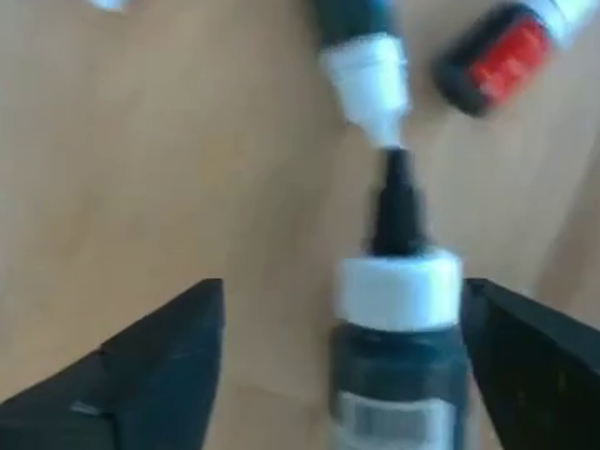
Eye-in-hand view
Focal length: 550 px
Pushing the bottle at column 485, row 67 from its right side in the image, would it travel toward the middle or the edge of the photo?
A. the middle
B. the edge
A
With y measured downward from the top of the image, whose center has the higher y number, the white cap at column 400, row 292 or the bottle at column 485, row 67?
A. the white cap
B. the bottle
A
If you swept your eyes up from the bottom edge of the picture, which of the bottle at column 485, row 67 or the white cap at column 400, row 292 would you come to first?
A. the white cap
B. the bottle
A
